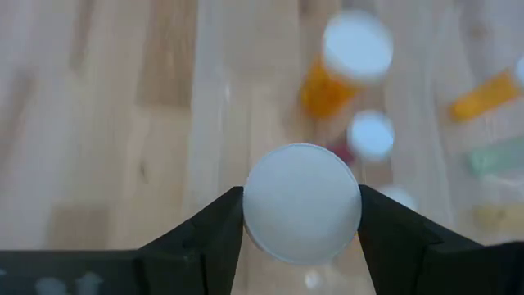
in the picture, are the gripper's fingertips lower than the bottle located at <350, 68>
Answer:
Yes.
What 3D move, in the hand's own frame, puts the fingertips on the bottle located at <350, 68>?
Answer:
Using the gripper's own axes, the move from the fingertips to the bottle located at <350, 68> is 4.2 cm to the right, 4.5 cm up and 7.3 cm forward.
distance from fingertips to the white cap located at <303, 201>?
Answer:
Distance from the fingertips to the white cap located at <303, 201>: 1.2 cm.
